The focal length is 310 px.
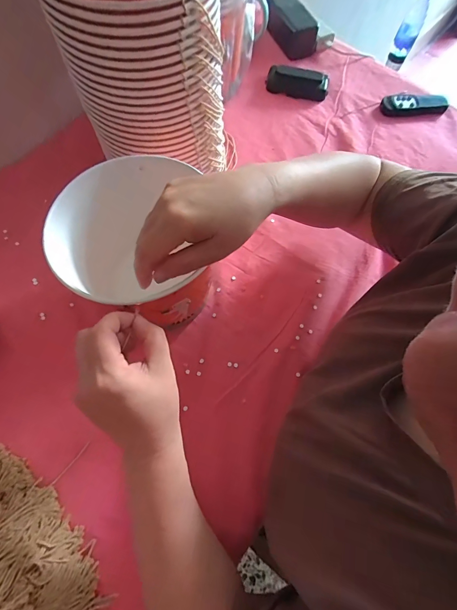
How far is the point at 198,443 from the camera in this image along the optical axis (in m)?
0.340

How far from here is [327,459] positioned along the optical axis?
23.2 cm

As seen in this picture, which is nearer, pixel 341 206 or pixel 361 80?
pixel 341 206

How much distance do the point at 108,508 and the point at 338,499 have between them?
0.249 m

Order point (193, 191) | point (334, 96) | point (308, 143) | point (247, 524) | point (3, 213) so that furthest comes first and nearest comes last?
point (334, 96) → point (308, 143) → point (3, 213) → point (247, 524) → point (193, 191)

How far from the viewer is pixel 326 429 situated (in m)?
0.250

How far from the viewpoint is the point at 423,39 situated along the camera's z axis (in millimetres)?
2055

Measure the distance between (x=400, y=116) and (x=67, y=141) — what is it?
1.873ft

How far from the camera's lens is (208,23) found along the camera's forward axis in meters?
0.279

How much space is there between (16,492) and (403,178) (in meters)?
0.508

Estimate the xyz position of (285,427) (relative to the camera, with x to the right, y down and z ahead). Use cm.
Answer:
(5.4, 11.8, 29.1)

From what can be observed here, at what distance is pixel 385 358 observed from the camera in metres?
0.264

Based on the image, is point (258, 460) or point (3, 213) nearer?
point (258, 460)

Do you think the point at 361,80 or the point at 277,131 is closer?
the point at 277,131

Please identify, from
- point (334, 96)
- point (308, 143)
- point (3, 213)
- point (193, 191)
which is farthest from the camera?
point (334, 96)

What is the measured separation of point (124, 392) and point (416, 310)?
247 millimetres

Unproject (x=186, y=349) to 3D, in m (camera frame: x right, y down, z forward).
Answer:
(-0.051, 0.055, 0.379)

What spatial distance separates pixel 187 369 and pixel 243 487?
142mm

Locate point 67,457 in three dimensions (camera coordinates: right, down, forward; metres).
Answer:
(-0.176, 0.167, 0.336)

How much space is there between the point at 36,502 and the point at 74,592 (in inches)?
3.50

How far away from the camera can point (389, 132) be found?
526mm

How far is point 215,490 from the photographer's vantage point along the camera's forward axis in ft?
1.072

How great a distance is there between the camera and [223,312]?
40.0 centimetres
